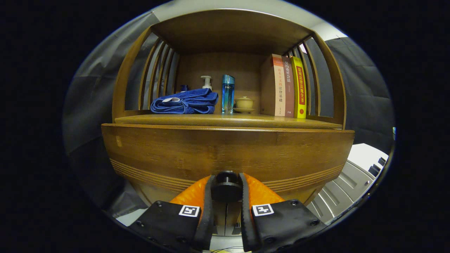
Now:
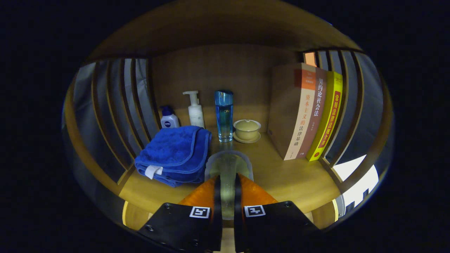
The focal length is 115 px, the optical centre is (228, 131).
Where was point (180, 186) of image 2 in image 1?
[190, 113]
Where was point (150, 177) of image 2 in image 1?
[167, 101]
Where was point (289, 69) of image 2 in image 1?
[267, 60]
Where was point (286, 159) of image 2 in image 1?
[276, 114]
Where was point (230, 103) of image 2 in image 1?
[232, 82]
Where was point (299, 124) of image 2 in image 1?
[277, 85]
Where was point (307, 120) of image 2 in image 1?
[283, 83]
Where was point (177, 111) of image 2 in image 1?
hidden
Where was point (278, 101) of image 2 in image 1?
[265, 83]
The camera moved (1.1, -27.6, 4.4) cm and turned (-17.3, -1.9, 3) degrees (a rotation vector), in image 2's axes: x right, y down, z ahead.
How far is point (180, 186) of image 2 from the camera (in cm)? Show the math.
Match in image 1: (190, 113)
Lens distortion: too large to triangulate
Estimated depth ≈ 22.1 cm
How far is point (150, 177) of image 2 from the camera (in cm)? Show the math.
Match in image 1: (167, 101)
Lens distortion: too large to triangulate
Estimated depth ≈ 19.2 cm
